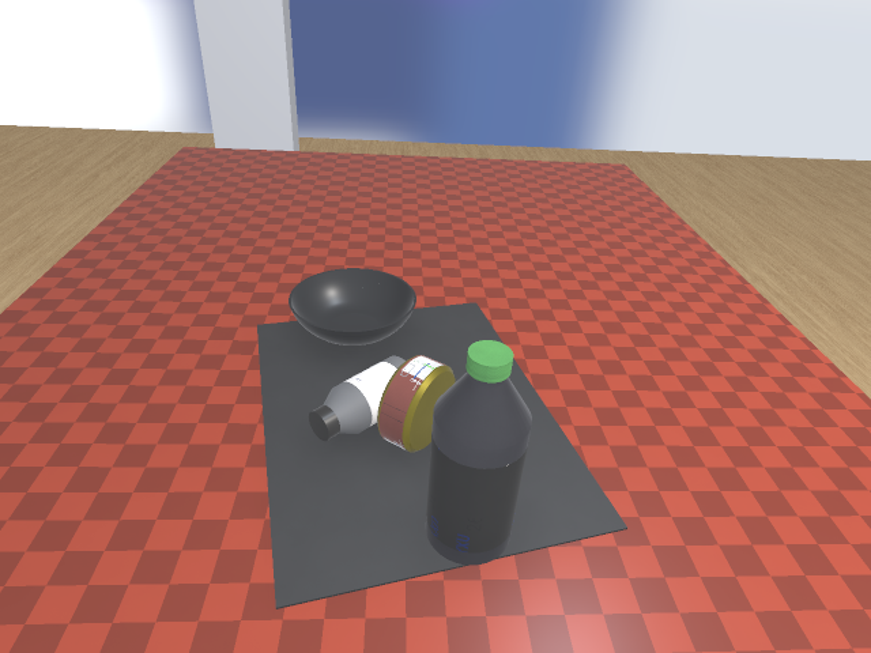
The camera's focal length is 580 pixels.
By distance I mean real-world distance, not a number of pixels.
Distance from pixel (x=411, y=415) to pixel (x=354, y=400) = 7 centimetres
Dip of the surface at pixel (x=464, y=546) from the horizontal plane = 90 deg
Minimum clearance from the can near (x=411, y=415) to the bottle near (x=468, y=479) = 4 centimetres
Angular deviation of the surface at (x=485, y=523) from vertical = 0 deg
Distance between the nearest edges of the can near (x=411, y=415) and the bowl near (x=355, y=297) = 9 centimetres
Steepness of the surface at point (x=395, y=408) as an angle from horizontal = 62 deg
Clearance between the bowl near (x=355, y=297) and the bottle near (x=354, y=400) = 5 centimetres
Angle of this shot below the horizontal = 33 deg
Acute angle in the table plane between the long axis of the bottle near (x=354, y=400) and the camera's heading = 41 deg
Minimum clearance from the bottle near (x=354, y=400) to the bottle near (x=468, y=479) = 10 centimetres
